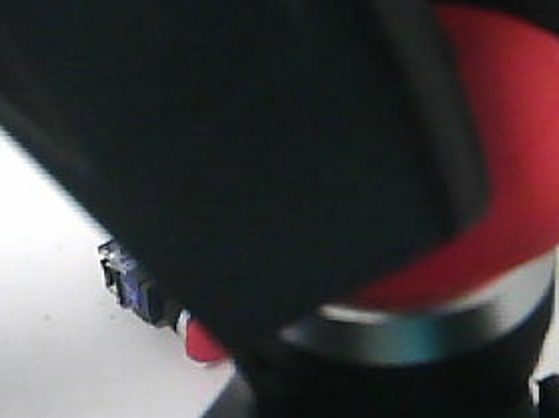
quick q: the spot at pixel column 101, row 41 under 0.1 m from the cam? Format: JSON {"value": true}
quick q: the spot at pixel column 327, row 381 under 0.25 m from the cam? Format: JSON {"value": true}
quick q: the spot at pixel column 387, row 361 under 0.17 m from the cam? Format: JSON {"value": true}
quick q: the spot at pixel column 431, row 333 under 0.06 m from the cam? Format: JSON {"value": false}
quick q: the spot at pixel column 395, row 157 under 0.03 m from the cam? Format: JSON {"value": false}
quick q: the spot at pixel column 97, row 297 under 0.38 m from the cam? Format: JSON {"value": false}
